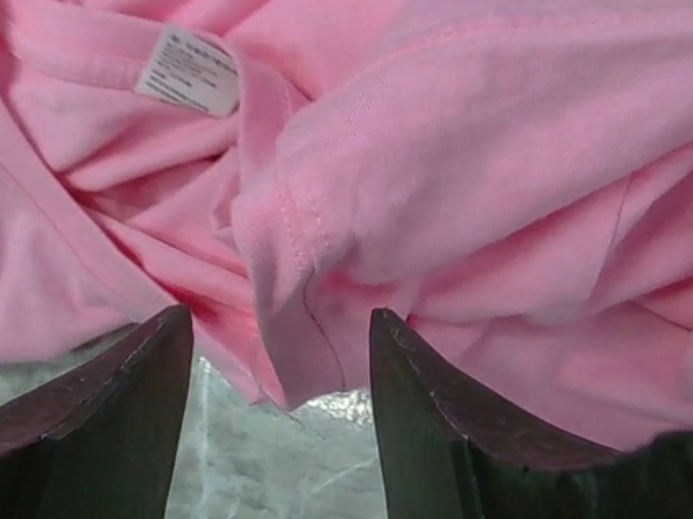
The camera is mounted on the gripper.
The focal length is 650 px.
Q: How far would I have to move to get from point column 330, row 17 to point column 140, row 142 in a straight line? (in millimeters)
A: 81 mm.
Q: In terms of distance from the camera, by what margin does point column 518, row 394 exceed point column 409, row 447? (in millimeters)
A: 123 mm.
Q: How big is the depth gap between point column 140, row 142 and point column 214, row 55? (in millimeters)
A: 31 mm.
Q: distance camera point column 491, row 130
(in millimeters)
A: 145 mm.
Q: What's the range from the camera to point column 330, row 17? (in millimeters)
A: 189 mm.
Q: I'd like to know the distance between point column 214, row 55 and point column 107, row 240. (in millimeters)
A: 78 mm.
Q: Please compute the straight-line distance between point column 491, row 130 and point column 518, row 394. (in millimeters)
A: 105 mm.
